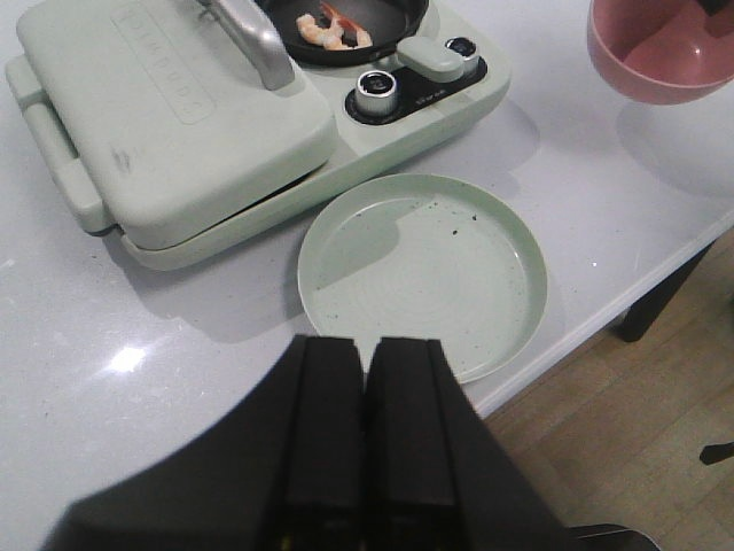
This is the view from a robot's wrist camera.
How far is the surface at [596, 487] from the surface at [366, 148]?
[A] 0.97 m [B] 0.23 m [C] 0.48 m
A
How far is the surface at [557, 150] from the surface at [664, 491]?
[A] 1.72 m [B] 0.47 m [C] 0.90 m [D] 0.25 m
C
How far is the surface at [258, 305] from the surface at [54, 87]?
[A] 0.08 m [B] 0.05 m [C] 0.21 m [D] 0.13 m
C
How far back from the lens is the surface at [596, 487]?
[A] 0.68 m [B] 0.43 m [C] 1.10 m
C
The surface at [54, 87] or the surface at [557, 150]: which one is farther away from the camera?
[A] the surface at [54, 87] [B] the surface at [557, 150]
B
Camera distance of the surface at [686, 142]?
[A] 0.52 m [B] 0.29 m
A
Which lies at a shorter distance from the camera: the surface at [366, 148] or the surface at [664, 491]?
[A] the surface at [366, 148] [B] the surface at [664, 491]
A
